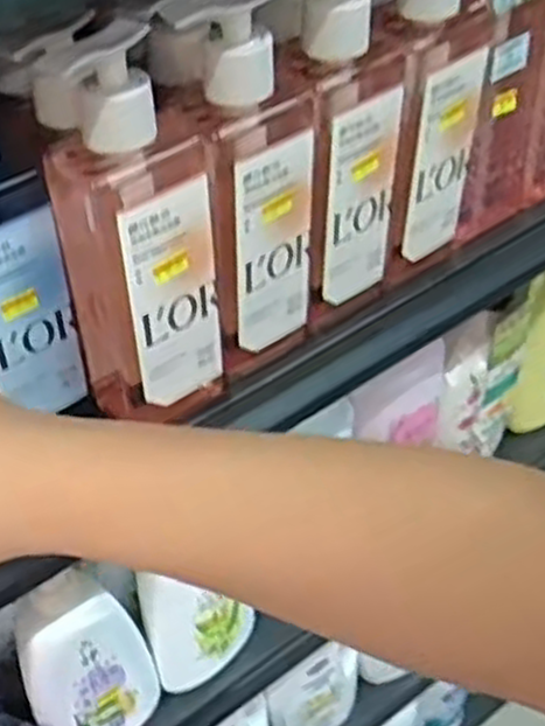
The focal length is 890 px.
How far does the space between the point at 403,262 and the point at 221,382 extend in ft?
0.514

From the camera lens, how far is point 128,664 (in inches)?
27.19

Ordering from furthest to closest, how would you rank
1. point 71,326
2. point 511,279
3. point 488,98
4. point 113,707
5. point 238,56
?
1. point 511,279
2. point 113,707
3. point 488,98
4. point 71,326
5. point 238,56

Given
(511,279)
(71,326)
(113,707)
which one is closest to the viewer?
(71,326)

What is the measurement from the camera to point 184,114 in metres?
0.468

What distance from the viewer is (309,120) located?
492mm

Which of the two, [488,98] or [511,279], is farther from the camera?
[511,279]

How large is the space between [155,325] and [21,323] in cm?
7.2

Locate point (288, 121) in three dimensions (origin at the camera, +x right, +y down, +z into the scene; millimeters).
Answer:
(8, -127, 499)

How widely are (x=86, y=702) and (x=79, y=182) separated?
42.9cm

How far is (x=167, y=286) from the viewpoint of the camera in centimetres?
47.6

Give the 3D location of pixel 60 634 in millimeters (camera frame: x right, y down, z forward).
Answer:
(-154, 197, 624)

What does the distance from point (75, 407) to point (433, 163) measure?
0.267 m

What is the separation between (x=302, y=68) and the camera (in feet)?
1.633

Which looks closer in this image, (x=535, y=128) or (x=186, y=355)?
(x=186, y=355)

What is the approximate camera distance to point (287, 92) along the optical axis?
0.496 m

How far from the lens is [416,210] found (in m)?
0.596

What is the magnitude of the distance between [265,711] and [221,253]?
0.715 metres

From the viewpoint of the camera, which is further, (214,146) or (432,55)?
(432,55)

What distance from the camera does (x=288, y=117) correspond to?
1.630 feet

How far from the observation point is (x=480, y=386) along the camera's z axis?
0.858m

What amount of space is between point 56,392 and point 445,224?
29.2 cm

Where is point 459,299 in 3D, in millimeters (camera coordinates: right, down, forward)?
(153, -51, 769)
